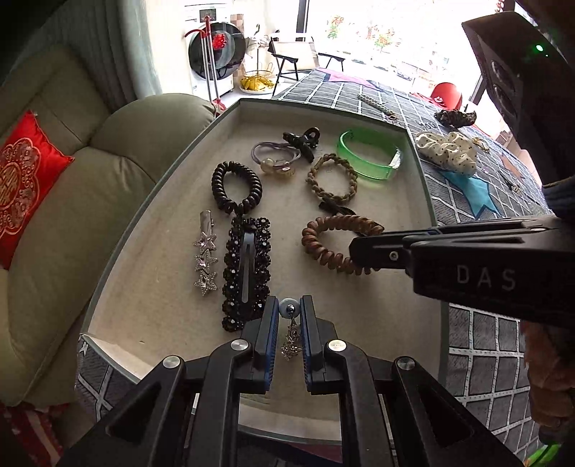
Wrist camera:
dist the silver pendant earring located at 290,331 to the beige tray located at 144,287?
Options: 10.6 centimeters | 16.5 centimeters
10.6 centimeters
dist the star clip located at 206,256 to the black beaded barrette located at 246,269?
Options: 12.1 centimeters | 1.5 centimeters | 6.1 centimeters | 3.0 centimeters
3.0 centimeters
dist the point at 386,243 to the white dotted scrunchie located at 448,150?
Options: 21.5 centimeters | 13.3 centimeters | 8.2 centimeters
21.5 centimeters
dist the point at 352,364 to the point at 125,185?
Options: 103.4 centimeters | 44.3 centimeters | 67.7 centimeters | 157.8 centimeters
44.3 centimeters
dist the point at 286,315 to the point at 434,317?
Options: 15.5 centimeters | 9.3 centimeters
9.3 centimeters
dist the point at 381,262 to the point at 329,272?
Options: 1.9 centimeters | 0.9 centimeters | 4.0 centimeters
4.0 centimeters
